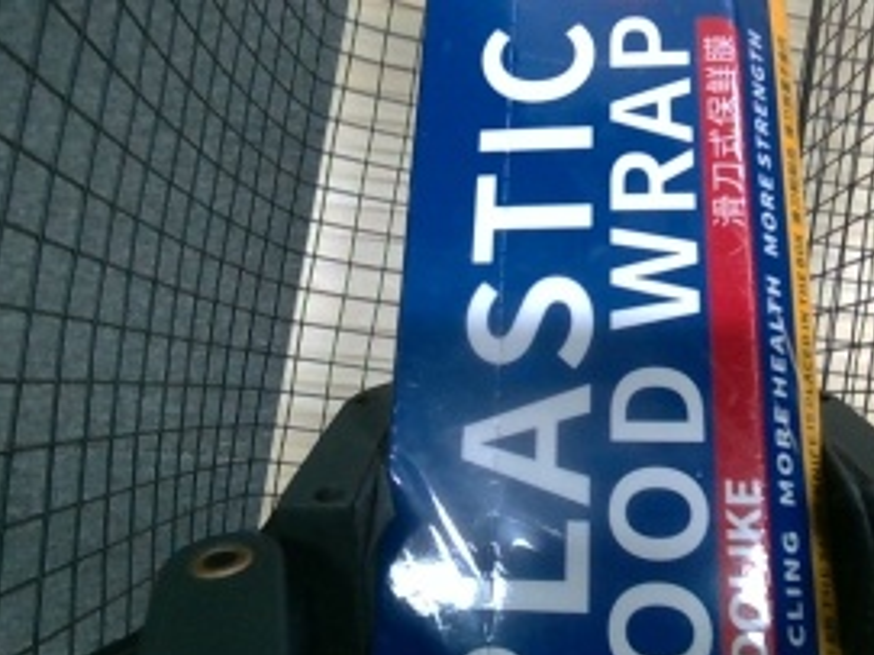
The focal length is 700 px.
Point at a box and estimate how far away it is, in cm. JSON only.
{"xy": [607, 634], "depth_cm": 7.5}
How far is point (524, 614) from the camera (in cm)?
7.6
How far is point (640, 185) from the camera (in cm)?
8.8
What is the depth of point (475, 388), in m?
0.08
